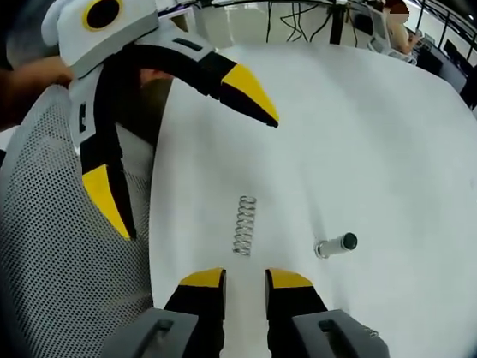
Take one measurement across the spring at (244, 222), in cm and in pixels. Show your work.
Real size ≈ 5.6 cm
Opposite edges: (240, 254), (249, 196)
Size in the image = √((249 - 240)² + (254 - 196)²) = 59 px
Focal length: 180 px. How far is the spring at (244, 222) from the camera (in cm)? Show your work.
Distance = focal length × real size / size in the image = 180 × 5.6 / 59 = 17.1 cm
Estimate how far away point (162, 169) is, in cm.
20.4
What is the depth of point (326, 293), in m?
0.129
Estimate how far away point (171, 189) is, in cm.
19.1
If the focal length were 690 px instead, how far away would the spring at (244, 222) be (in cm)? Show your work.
Distance = focal length × real size / size in the image = 690 × 5.6 / 59 = 65.5 cm
